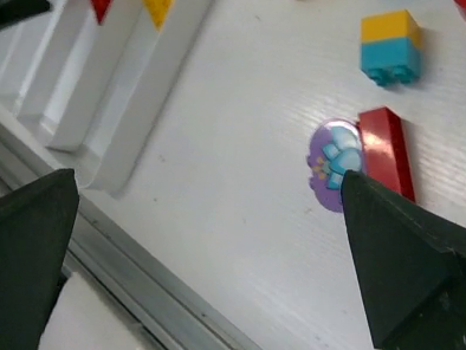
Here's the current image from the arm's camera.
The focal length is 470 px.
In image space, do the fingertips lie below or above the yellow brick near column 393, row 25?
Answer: below
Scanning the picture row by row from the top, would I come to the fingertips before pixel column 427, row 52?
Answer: no
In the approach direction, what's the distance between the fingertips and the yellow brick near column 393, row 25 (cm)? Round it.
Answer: 17
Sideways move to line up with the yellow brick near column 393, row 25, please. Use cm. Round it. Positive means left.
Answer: -12
